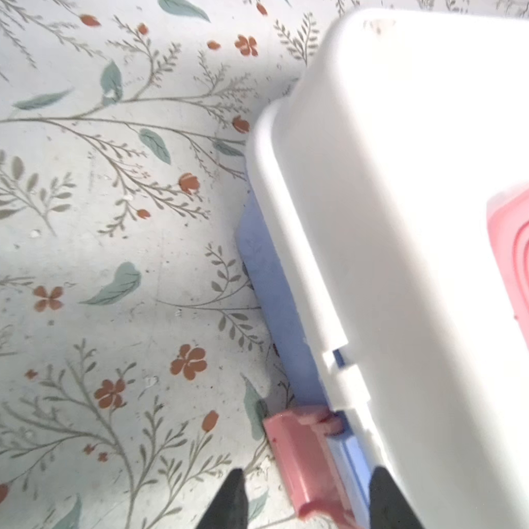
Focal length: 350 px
[request] How far away along the pointing direction is the pink latch at x=297, y=454 from the gripper fingertips in cm? Answer in JSON.
[reply] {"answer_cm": 5.1}
[request] Need the left-right offset of the pink latch at x=297, y=454 wrt the fingertips. I need it in cm. Answer in JSON. Positive means right.
[reply] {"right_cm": -0.3}
